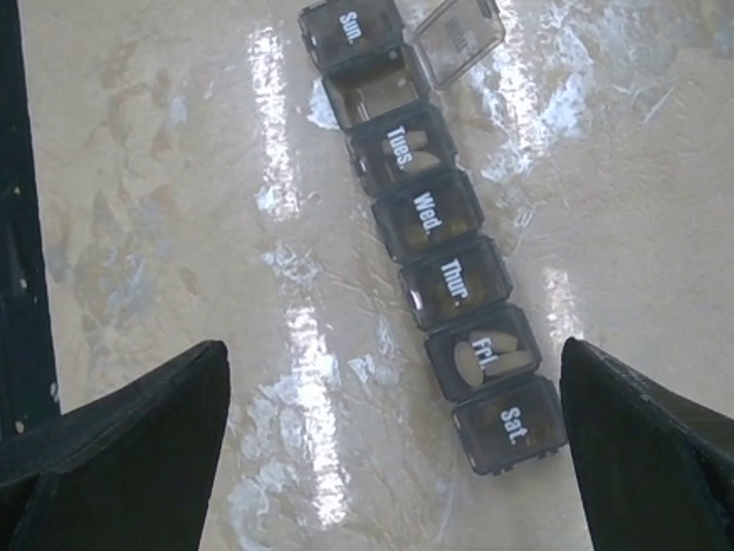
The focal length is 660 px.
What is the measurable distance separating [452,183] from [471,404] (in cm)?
8.4

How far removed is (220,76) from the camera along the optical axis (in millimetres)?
301

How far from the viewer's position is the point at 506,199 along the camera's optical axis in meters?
0.272

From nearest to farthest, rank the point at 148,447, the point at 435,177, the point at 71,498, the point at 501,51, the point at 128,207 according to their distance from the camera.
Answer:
1. the point at 71,498
2. the point at 148,447
3. the point at 435,177
4. the point at 501,51
5. the point at 128,207

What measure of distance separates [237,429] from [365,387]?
58 mm

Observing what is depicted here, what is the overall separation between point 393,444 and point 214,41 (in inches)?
7.70

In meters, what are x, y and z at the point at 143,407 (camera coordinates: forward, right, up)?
(0.102, -0.034, -0.020)

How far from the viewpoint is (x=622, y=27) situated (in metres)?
0.271

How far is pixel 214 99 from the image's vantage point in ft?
0.984

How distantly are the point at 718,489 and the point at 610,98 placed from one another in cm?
22.5

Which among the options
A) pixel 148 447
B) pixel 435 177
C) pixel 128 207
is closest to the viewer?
pixel 148 447

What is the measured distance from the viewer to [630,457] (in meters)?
0.103

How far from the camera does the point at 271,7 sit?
0.300 meters

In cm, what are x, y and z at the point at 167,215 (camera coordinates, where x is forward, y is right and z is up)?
(29.8, -8.9, 2.7)

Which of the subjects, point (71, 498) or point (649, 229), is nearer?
point (71, 498)

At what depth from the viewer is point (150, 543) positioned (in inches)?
4.03

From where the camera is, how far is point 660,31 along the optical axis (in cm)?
26.8

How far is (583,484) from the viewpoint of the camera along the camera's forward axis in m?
0.129

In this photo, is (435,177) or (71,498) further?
(435,177)

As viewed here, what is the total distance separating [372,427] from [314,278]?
6.7 centimetres

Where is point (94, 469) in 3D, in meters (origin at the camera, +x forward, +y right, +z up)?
(0.084, -0.034, -0.024)

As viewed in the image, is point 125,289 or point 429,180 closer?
point 429,180

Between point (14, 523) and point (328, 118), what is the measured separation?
0.242m
